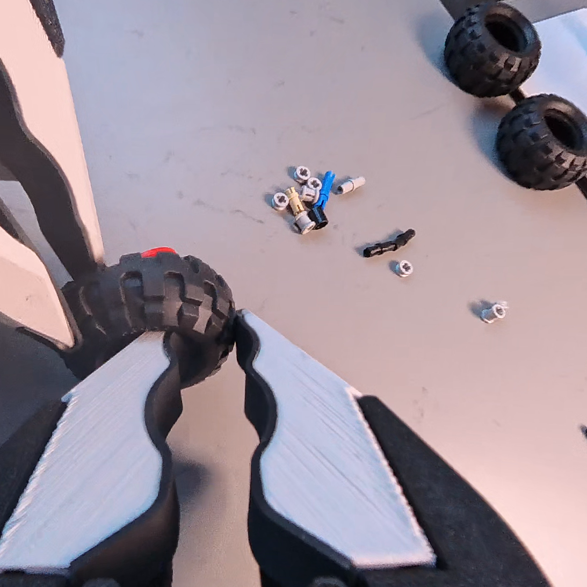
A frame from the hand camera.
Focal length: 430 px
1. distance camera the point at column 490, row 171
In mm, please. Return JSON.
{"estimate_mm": 293}
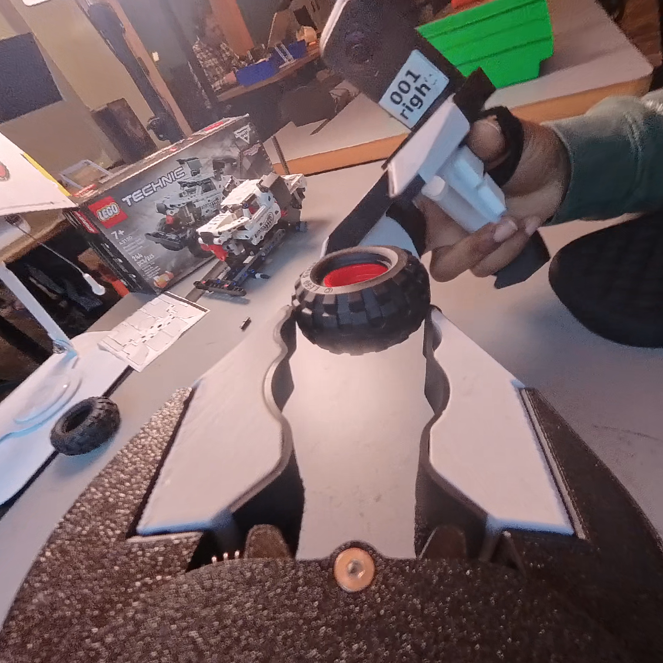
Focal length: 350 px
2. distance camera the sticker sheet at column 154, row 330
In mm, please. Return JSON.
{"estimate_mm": 461}
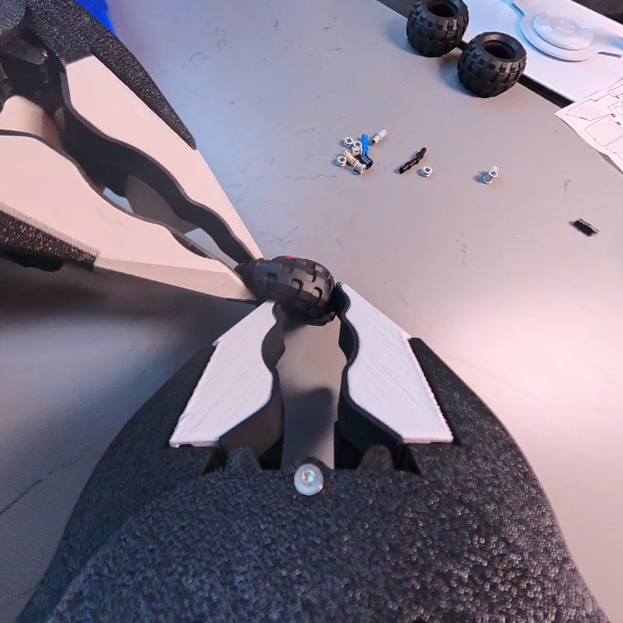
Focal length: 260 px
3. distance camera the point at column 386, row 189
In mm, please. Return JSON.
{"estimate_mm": 205}
